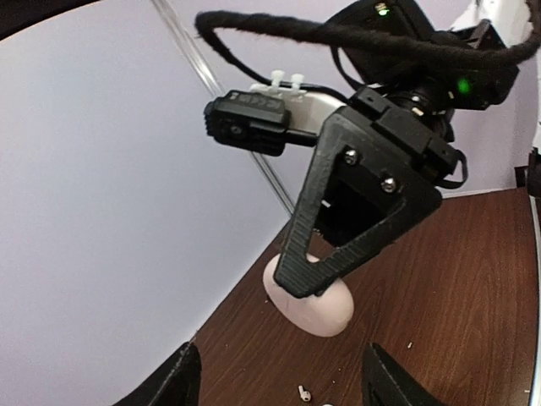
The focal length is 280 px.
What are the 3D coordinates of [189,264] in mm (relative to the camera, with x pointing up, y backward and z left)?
(-139, -721, 234)

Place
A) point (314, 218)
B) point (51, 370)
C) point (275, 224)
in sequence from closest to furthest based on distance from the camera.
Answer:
point (314, 218) → point (51, 370) → point (275, 224)

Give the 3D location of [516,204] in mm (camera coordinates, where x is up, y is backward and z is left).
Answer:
(15, -416, -462)

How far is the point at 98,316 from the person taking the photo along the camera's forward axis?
1.777 feet

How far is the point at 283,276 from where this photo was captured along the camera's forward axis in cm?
11.4

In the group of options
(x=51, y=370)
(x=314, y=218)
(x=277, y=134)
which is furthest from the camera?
(x=51, y=370)

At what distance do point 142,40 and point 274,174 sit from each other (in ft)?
2.026

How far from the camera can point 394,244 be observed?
552mm

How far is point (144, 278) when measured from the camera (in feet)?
2.089

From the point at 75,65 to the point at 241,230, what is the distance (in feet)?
2.241

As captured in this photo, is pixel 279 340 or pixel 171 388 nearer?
pixel 171 388

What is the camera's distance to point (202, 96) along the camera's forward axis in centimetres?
81.9

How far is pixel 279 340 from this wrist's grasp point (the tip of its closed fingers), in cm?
45.7

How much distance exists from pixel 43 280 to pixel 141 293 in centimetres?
24.6

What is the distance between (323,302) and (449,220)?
19.89 inches

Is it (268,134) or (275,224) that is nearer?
(268,134)

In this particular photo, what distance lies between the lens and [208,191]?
0.794 m

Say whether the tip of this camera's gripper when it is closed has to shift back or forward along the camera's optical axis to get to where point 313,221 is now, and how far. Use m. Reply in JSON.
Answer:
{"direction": "forward", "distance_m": 0.025}

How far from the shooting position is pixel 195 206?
76.1 cm

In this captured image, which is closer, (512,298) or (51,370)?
(512,298)

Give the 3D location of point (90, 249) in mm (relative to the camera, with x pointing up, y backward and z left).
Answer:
(-88, -559, 434)

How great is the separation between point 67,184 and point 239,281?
0.523 m

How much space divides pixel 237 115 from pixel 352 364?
1.266 ft

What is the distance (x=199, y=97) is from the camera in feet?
2.663

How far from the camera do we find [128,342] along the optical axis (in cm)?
57.5

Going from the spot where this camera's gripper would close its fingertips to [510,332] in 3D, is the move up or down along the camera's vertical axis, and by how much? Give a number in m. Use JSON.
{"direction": "down", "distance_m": 0.105}

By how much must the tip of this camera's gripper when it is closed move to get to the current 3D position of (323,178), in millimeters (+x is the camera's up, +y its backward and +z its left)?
(67, -28, -19)
